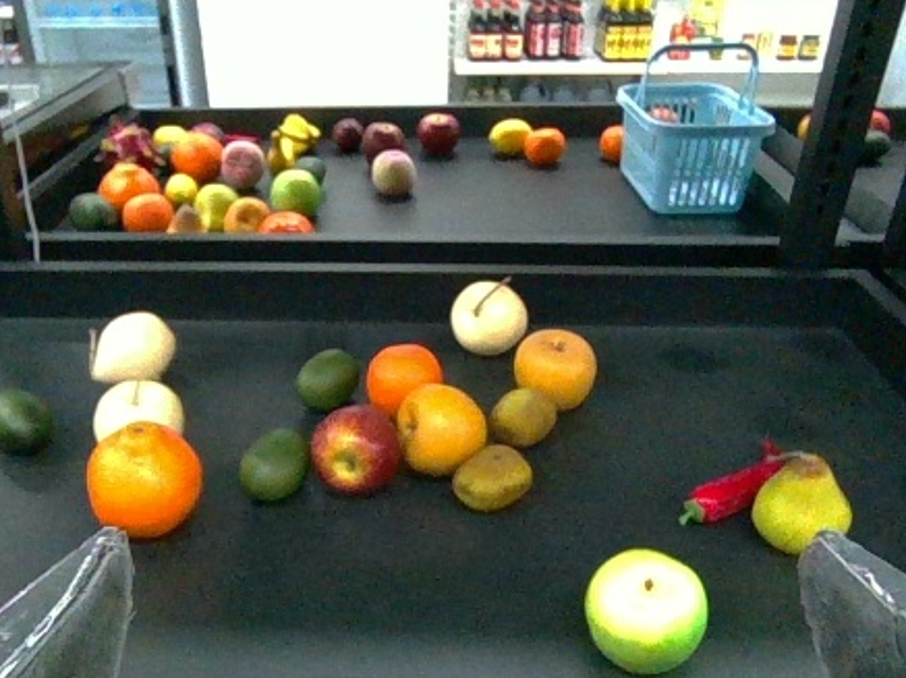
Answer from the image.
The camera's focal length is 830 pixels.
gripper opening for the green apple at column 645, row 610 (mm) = 82
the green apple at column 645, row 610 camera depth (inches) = 22.1
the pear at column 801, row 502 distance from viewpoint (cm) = 65.8
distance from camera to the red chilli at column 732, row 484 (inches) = 28.5
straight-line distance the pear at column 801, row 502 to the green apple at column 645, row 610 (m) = 0.191
